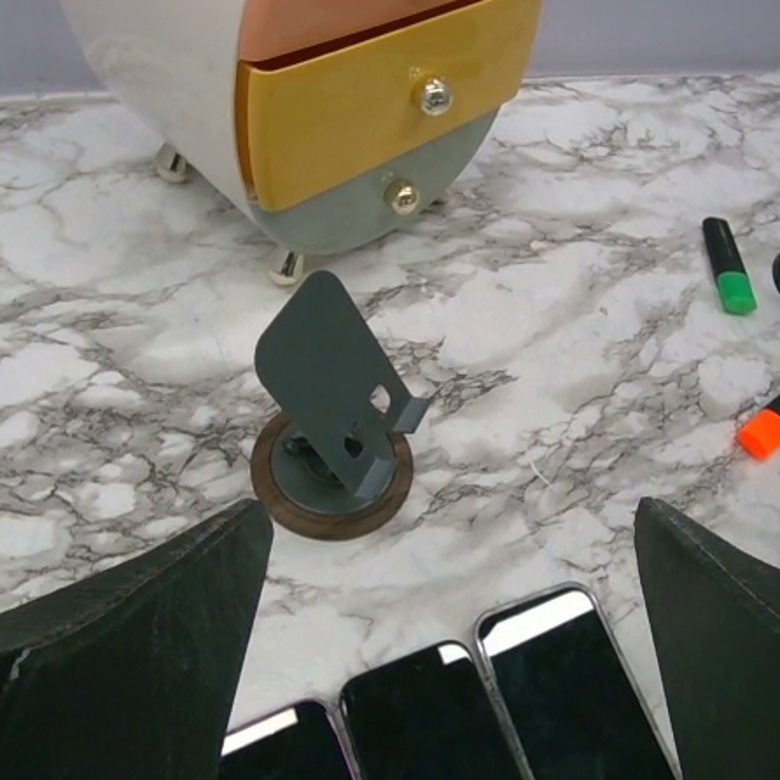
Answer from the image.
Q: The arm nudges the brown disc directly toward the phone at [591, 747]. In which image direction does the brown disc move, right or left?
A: right
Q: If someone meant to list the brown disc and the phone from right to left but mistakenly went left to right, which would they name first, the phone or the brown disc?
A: the brown disc
